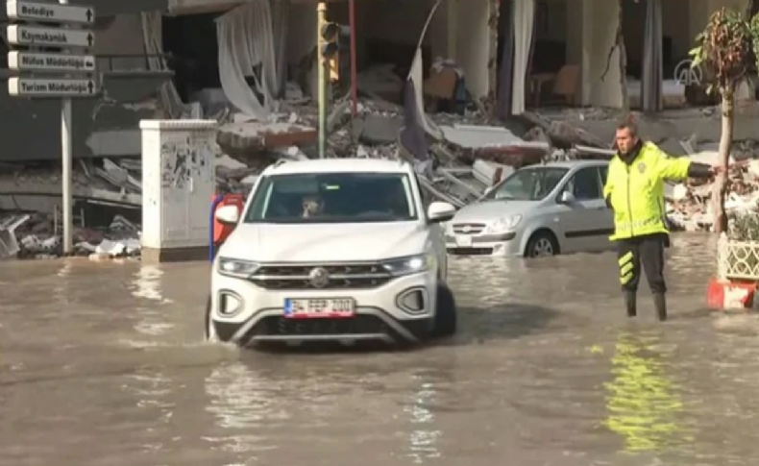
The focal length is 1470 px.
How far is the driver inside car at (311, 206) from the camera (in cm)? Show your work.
Edge pixels: (310, 195), (310, 218)
Physical span ~ 20.2 cm
Apparent span = 218 - 195 = 23 px
Depth = focal length * physical span / apparent span = 1470 * 20.2 / 23 = 1291.0 cm
